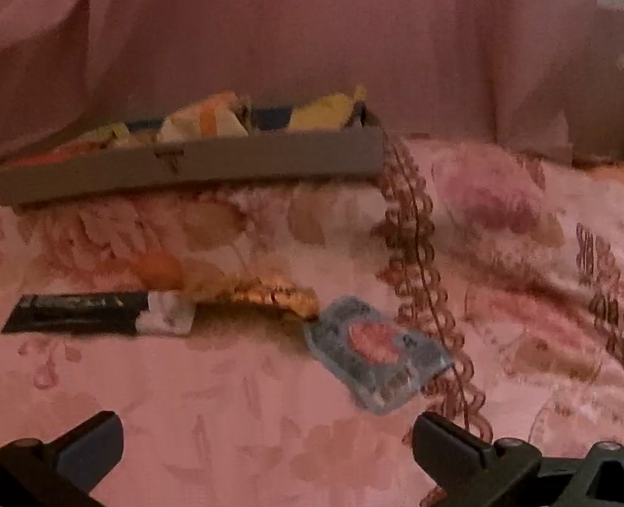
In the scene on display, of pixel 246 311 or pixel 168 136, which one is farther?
pixel 168 136

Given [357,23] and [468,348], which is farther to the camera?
[357,23]

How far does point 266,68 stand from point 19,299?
1.397ft

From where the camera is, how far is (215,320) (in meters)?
0.31

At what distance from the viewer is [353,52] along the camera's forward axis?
1.890 feet

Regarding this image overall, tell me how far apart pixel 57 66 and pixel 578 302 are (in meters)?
0.61

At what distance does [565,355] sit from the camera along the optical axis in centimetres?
26.1

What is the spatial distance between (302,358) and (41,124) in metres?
0.47

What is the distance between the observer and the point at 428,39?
0.59 meters

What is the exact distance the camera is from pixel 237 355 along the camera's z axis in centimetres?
28.0

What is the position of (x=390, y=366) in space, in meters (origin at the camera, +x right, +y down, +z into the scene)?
(0.047, 0.067, 0.261)

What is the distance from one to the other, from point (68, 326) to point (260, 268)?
0.16 metres

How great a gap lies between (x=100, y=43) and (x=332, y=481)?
1.800 feet

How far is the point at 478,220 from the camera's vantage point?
340 mm

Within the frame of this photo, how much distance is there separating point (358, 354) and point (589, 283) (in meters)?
0.20

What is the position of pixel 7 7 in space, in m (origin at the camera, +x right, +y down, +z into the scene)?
(-0.346, -0.310, 0.389)

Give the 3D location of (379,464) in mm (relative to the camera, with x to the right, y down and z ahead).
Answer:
(36, 104, 207)

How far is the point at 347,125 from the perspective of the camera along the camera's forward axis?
484 millimetres

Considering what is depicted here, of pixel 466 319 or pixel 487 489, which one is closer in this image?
pixel 487 489

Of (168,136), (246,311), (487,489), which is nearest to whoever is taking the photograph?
(487,489)

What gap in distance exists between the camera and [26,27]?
1.321 feet

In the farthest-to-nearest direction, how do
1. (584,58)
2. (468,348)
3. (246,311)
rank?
(584,58)
(246,311)
(468,348)

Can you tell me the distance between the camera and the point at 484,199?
34.1 cm
